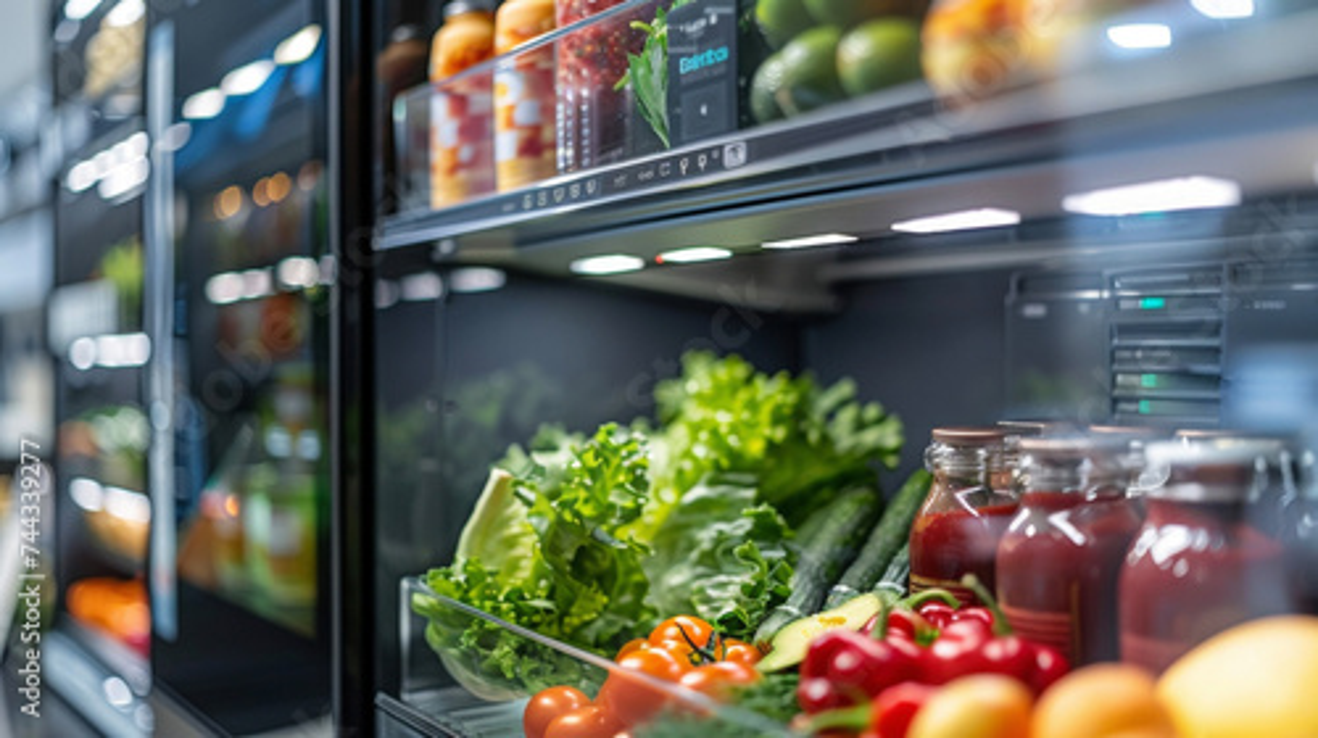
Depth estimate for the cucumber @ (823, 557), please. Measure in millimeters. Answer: 1214
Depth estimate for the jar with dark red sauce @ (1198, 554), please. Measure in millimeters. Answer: 891
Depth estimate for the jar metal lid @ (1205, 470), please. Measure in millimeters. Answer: 891
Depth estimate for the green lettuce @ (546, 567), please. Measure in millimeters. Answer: 1235
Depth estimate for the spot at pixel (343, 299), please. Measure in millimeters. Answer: 1348
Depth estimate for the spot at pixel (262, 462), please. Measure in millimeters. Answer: 1670
